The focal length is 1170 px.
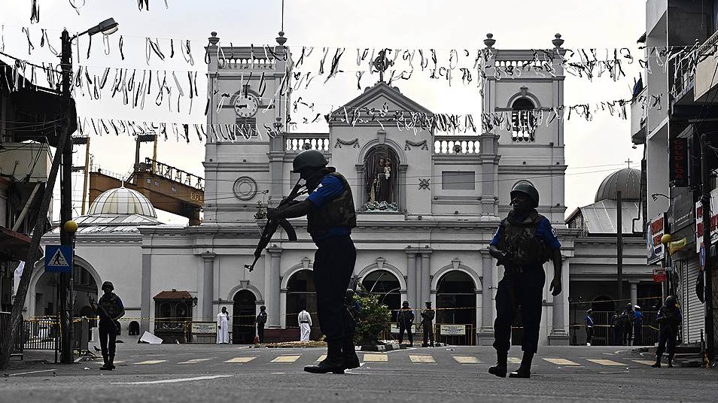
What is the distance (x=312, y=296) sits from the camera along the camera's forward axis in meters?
58.7

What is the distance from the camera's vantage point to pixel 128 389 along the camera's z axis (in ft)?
20.9

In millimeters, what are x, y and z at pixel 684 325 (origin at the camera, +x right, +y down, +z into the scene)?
(9506, 3638, 34166)

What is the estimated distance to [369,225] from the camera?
58875mm

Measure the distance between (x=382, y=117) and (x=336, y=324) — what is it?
161 feet

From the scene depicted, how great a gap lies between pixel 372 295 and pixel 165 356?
8.89 metres

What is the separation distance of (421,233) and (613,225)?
52.5ft

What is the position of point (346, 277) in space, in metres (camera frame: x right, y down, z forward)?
(-0.11, 0.71, 10.82)

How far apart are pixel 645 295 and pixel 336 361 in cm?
5545

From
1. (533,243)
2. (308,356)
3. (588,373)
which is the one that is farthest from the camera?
(308,356)

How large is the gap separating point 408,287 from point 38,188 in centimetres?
2950

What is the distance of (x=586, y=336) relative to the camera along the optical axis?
56.5 meters

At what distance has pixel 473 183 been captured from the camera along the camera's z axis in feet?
198

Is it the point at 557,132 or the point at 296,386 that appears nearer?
the point at 296,386

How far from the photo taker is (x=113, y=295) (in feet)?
59.5

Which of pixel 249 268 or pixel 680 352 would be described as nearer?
pixel 249 268

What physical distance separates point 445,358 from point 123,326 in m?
37.5

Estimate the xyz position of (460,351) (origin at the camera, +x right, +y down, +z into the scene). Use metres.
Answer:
(2.80, 4.15, 32.34)

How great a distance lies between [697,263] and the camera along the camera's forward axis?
32230 mm

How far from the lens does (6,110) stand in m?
30.8

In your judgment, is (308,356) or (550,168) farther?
(550,168)

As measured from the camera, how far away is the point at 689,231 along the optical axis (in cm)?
3024

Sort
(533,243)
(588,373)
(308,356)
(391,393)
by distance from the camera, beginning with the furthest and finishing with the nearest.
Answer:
(308,356), (588,373), (533,243), (391,393)
